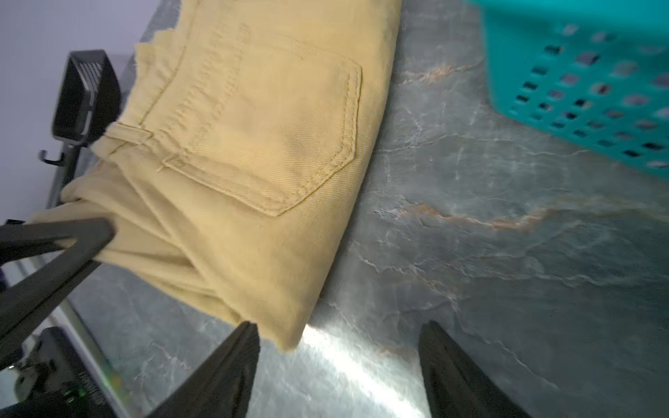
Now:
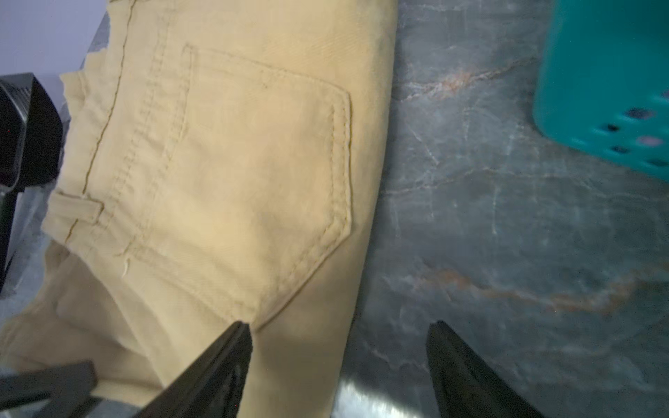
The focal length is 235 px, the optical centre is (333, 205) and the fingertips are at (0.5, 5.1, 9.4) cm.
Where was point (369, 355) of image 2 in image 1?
[361, 263]
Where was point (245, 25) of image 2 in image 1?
[289, 13]
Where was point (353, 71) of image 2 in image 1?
[365, 51]
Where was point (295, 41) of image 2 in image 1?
[325, 27]
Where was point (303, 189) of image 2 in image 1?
[322, 128]
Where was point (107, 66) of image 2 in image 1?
[175, 38]
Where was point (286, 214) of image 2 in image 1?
[309, 144]
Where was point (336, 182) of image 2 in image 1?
[346, 124]
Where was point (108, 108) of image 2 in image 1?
[173, 69]
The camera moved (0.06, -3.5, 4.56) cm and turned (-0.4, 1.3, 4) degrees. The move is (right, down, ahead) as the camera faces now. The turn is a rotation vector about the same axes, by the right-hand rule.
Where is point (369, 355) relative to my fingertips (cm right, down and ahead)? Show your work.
Match in image 1: (361, 263)
Lens distortion: small
With the camera's turn undone = (361, 263) rotated by (0.4, -1.3, -4) degrees = (359, 259)
Shift in y = 259 − 355 = -96 px
Pixels from centre = 259 − 205 = 54 px
Depth = (focal length × move down − pixels from centre × move ahead) ÷ shift = (235 × (-3.5) − 54 × 4.56) ÷ (-96) = (-822.5 − 246.24) ÷ (-96) = -1068.74 ÷ (-96) = 11.1 cm
Right of the camera ≈ 1.7 cm
Down from the camera ≈ 6.6 cm
Offset = (right, down, depth) − fingertips = (1.7, 6.6, 11.1) − (0.5, 5.1, 9.4) = (1.2, 1.5, 1.7) cm
Between the fingers? no
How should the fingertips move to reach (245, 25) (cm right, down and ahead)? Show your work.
Match in image 1: (289, 13)
Lens distortion: small
With the camera's turn undone = (289, 13) rotated by (0.4, -1.3, -4) degrees = (270, 13)
Shift in x = 270 − 245 = 25 px
Pixels from centre = 270 − 333 = -63 px
Depth = (focal length × move right − pixels from centre × move ahead) ÷ shift = (235 × 0.06 − (-63) × 4.56) ÷ 25 = (14.1 − (-287.28)) ÷ 25 = 301.38 ÷ 25 = 12.1 cm
Right of the camera ≈ -4.5 cm
Down from the camera ≈ -8.7 cm
Offset = (right, down, depth) − fingertips = (-4.5, -8.7, 12.1) − (0.5, 5.1, 9.4) = (-5.0, -13.8, 2.7) cm
Between the fingers? no
